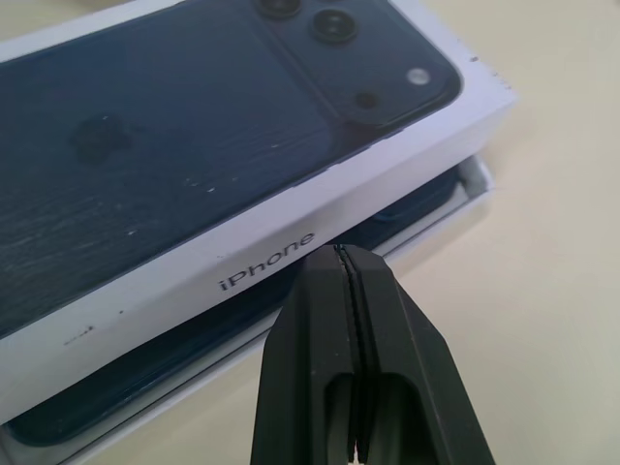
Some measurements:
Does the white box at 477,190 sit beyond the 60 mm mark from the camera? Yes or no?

yes

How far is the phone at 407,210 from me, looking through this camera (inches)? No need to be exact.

5 in

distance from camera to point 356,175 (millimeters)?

101 mm

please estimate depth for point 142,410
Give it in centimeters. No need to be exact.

11 cm

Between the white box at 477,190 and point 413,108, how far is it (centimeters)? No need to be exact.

6 cm

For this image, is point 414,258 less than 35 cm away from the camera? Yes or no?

yes

